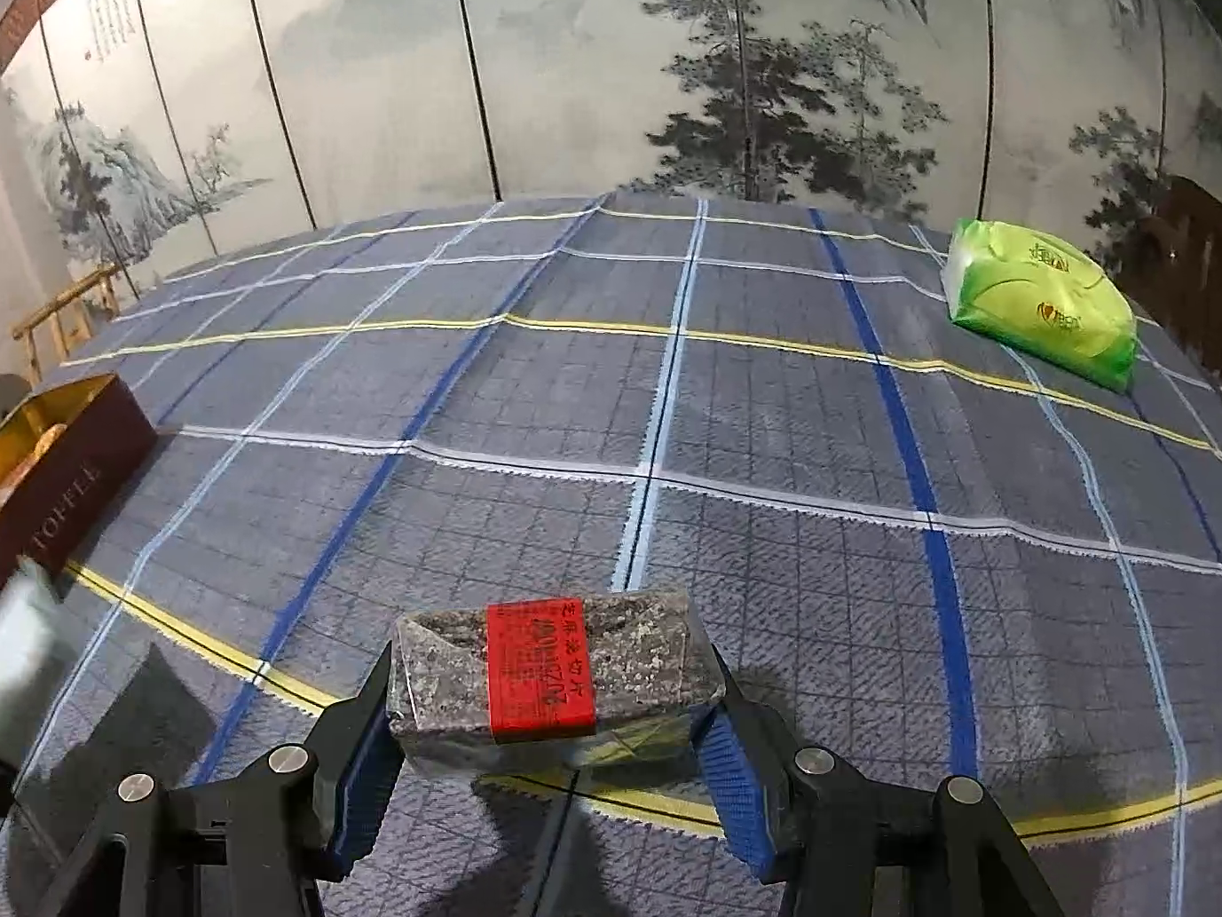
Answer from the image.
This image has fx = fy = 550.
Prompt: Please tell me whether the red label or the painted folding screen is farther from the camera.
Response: The painted folding screen.

